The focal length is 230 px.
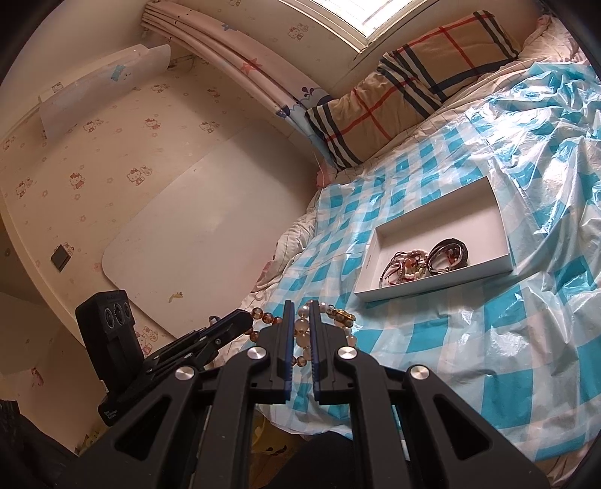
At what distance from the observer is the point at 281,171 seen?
4.356ft

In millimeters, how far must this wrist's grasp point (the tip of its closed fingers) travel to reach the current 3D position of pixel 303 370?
334

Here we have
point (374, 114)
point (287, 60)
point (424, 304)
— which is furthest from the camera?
point (287, 60)

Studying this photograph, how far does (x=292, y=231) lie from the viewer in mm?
992

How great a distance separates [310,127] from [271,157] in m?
0.325

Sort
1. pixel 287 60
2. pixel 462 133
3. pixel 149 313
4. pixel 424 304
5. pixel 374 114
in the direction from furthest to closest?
pixel 287 60
pixel 374 114
pixel 149 313
pixel 462 133
pixel 424 304

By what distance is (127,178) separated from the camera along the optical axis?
0.815m

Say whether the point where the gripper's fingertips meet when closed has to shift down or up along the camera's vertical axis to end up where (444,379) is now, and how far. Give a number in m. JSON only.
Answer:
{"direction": "down", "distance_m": 0.099}

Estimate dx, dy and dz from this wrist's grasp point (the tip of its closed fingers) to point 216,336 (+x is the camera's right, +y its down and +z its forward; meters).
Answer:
(-0.074, 0.035, 0.050)

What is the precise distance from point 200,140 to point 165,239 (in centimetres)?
61.0

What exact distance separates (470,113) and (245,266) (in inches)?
43.71

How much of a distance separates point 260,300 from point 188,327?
1.062 feet

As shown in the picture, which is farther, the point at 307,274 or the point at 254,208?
the point at 254,208

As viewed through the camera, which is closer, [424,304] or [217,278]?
[424,304]

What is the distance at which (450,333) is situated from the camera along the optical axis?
0.234 metres

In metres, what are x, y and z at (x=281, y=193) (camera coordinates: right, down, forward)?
(-0.114, -0.336, 1.286)

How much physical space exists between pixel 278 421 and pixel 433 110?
45.87 inches

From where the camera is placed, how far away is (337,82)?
1011 millimetres

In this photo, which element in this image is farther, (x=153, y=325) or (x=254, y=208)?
(x=254, y=208)

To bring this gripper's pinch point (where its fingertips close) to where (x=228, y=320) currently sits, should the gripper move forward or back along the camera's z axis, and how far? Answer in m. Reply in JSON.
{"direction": "forward", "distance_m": 0.065}

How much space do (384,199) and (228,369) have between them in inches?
27.88

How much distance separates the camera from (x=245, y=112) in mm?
1334

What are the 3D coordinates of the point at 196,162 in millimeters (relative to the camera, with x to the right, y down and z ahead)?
(-545, -463, 1045)

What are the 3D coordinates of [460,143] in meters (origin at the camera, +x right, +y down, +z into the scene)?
(0.450, -0.310, 0.489)

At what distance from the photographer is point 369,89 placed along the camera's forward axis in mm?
850

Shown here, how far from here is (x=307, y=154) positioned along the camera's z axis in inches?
57.70

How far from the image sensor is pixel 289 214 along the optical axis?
1267mm
